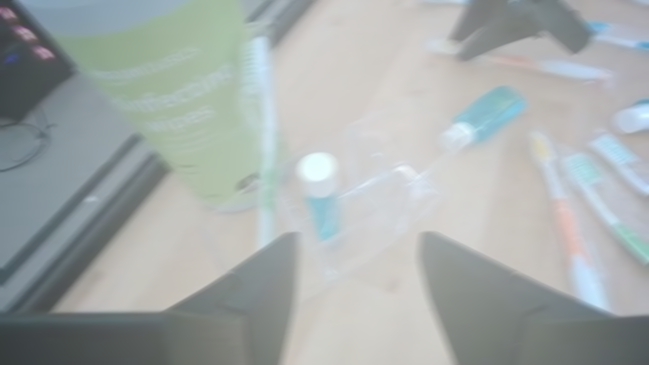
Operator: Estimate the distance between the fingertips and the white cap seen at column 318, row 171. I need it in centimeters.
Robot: 9.5 cm
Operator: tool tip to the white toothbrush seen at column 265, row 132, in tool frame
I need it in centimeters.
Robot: 4.7 cm left, then 1.8 cm up, then 10.0 cm forward
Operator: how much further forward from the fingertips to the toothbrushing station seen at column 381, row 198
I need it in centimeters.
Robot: 17.5 cm
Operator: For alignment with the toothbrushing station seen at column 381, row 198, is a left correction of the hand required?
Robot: No
